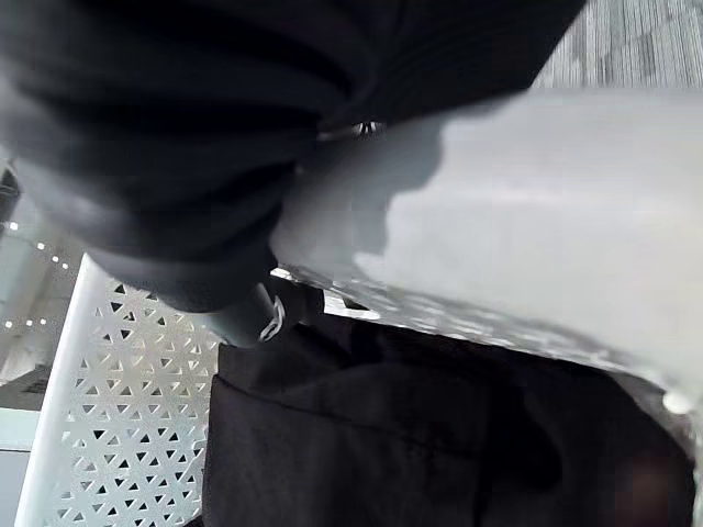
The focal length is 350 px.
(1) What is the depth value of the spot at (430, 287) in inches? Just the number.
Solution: 3.0
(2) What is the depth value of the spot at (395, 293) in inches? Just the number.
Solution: 3.2
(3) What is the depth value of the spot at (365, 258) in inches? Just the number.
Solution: 3.2
